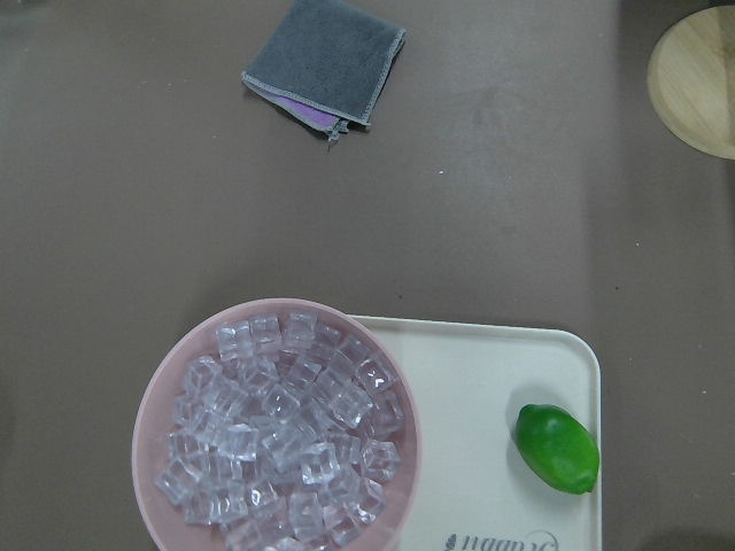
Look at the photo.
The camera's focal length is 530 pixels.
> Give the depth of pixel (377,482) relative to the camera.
0.384 m
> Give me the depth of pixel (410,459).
0.360 m
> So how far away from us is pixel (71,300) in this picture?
0.496 m
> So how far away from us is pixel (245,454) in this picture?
0.386 m
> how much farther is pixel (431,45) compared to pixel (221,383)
0.121 m
